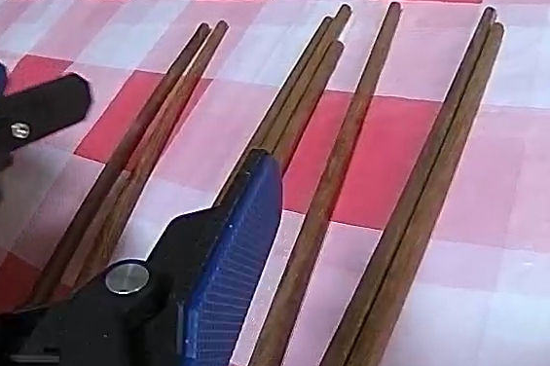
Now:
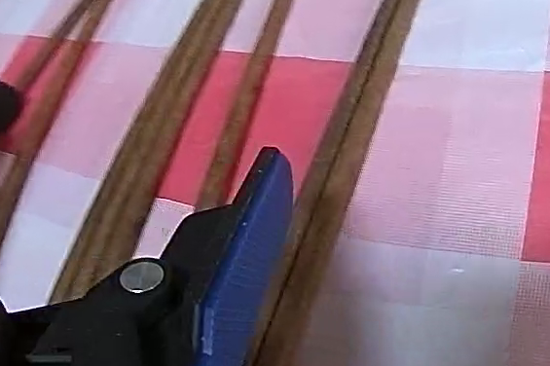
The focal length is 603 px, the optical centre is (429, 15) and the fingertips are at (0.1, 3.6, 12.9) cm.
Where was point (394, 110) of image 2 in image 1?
[476, 140]
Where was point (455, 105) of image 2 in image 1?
[526, 136]
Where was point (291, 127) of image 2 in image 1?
[388, 153]
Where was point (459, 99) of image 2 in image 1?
[530, 132]
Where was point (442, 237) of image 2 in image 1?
[515, 239]
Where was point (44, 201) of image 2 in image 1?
[159, 211]
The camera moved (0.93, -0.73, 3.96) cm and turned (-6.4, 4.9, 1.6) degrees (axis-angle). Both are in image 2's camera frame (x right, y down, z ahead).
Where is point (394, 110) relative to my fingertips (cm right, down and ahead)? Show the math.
Match in image 1: (476, 140)
Lens distortion: small
Without the rotation = (476, 140) rotated by (6.4, -4.9, -1.6) degrees = (426, 70)
Parallax in y = 70 − 110 = -40 px
Pixels from centre = 70 − 15 = 55 px
Depth = (focal length × move down − pixels from centre × move ahead) ÷ parallax = (603 × (-0.73) − 55 × 3.96) ÷ (-40) = (-440.19 − 217.8) ÷ (-40) = -657.99 ÷ (-40) = 16.4 cm
Right of the camera = (x − centre x) × depth ÷ focal length = (394 − 429) × 16.4 ÷ 603 = -1.0 cm
Down from the camera = (y − centre y) × depth ÷ focal length = (110 − 15) × 16.4 ÷ 603 = 2.6 cm
Offset = (right, down, depth) − fingertips = (-1.0, 2.6, 16.4) − (0.1, 3.6, 12.9) = (-1.1, -1.0, 3.5) cm
Between the fingers? no
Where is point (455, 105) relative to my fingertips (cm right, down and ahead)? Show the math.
Match in image 1: (526, 136)
Lens distortion: too large to triangulate
Depth ≈ 16.9 cm
Right of the camera = (x − centre x) × depth ÷ focal length = (455 − 429) × 16.9 ÷ 603 = 0.7 cm
Down from the camera = (y − centre y) × depth ÷ focal length = (105 − 15) × 16.9 ÷ 603 = 2.5 cm
Offset = (right, down, depth) − fingertips = (0.7, 2.5, 16.9) − (0.1, 3.6, 12.9) = (0.6, -1.1, 4.0) cm
Between the fingers? no
